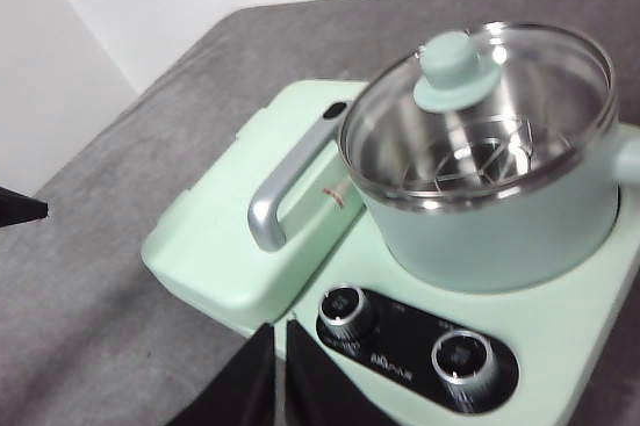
| measured depth of the lid at (476, 100) | 0.287 metres |
| the lid at (476, 100) L-R distance from jaws | 0.108 metres right |
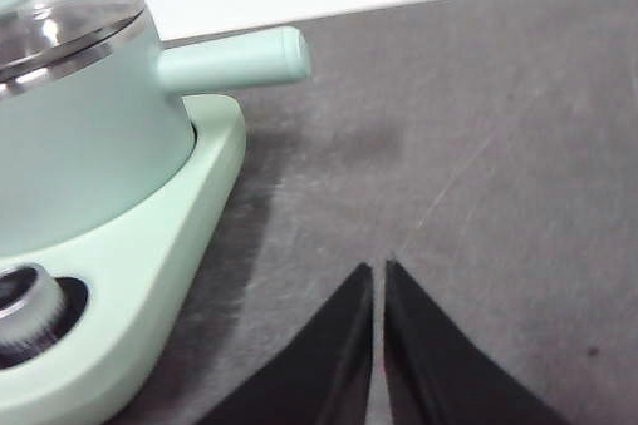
| measured depth of the side handle | 0.304 metres |
| the side handle L-R distance from jaws | 0.076 metres left |
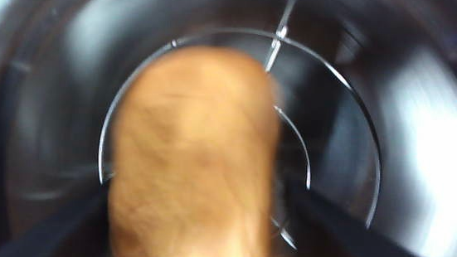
| measured depth of the potato | 0.092 metres |
| the potato L-R distance from jaws | 0.003 metres left |
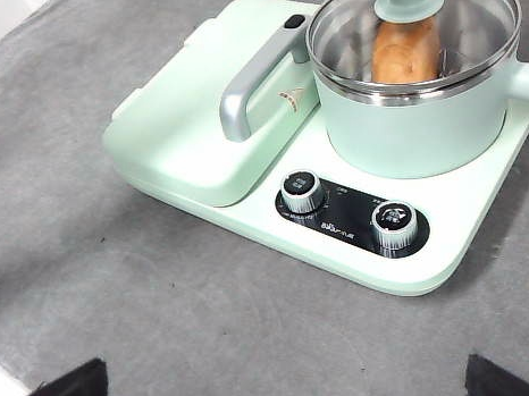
| measured depth of the potato at (404, 50) | 0.386 metres |
| the potato at (404, 50) L-R distance from jaws | 0.089 metres right |
